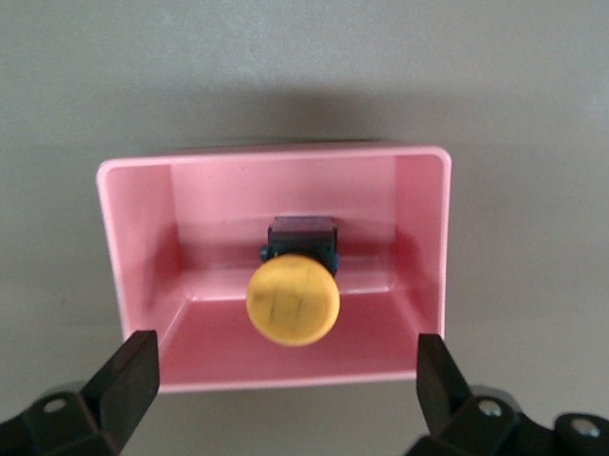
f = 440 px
**Which way is the pink plastic bin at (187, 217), left or right of the gripper jaws? Use a full sentence.**
Horizontally, the pink plastic bin is offset from the gripper to the left.

**Is the fingertip distance to the yellow button shorter than 14 millimeters? (Y/N)**
N.

**How far to go forward till I'm level with the pink plastic bin (mm)? Use a full sentence.**
Moving straight along its axis, the tool tip reaches the level of the pink plastic bin after 95 millimeters.

**State the up/down offset of the pink plastic bin from the gripper's pointing line in the gripper's own frame. Report lengths in mm. Use a full sentence.**
The up/down offset of the pink plastic bin from the tool axis, in the gripper's own frame, is 30 millimeters up.

